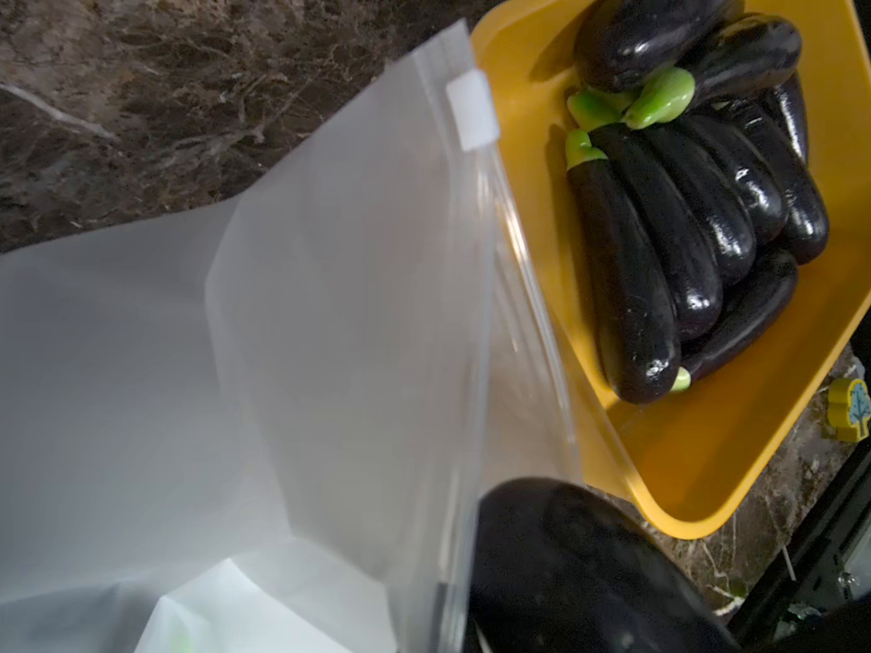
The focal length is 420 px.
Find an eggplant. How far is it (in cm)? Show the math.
Pixel: (633, 302)
Edges: (605, 155), (648, 400)
Apparent size = sqrt((648 - 605)^2 + (400 - 155)^2) = 249 px
Real size ≈ 14.0 cm
Depth = focal length * real size / apparent size = 420 * 14.0 / 249 = 23.6 cm
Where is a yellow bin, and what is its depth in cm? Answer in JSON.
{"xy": [679, 454], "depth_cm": 25.7}
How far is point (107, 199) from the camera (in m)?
0.17
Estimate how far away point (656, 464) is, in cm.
25.7
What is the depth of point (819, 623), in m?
0.09
